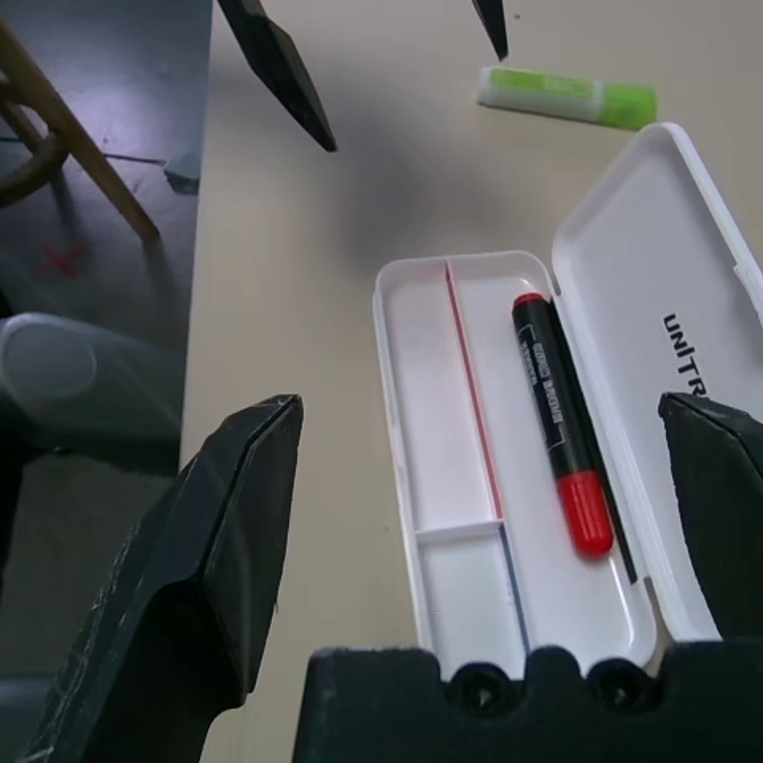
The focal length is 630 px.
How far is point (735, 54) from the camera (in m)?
0.42
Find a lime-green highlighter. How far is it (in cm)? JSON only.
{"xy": [566, 94], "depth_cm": 37.4}
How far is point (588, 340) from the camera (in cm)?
28.0
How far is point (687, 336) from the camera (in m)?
0.23
